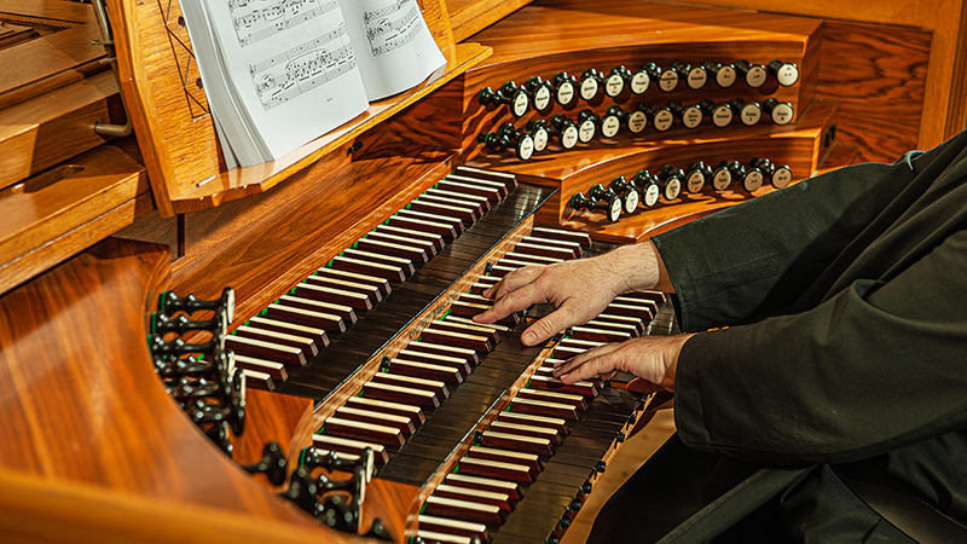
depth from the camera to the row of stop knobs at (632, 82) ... 6.2ft
